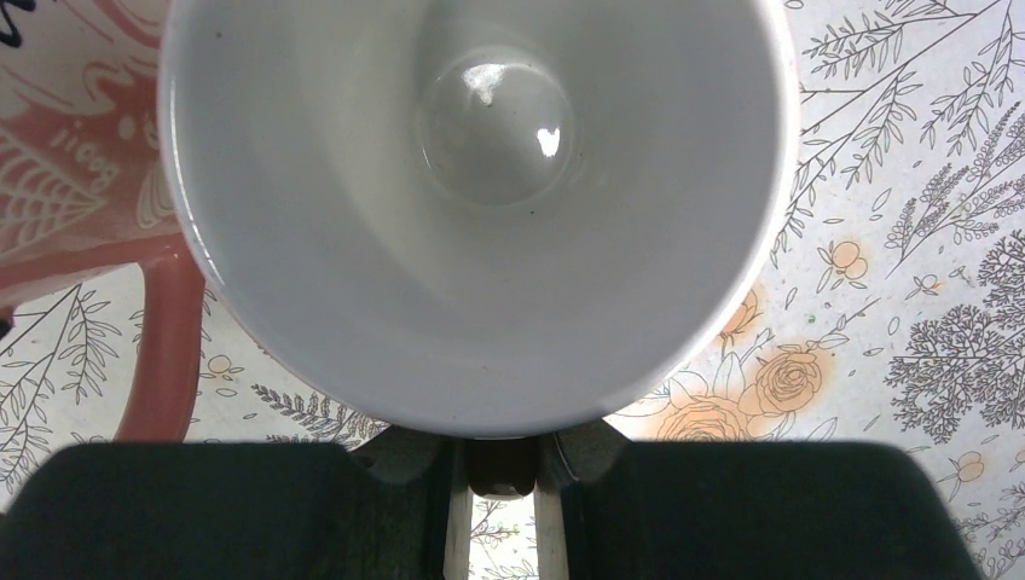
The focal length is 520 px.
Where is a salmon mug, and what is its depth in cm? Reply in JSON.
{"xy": [464, 168], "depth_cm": 16.0}
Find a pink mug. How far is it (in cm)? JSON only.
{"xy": [87, 212], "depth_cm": 7.9}
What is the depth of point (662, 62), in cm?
8.5
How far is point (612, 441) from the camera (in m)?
0.083
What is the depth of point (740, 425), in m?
0.205
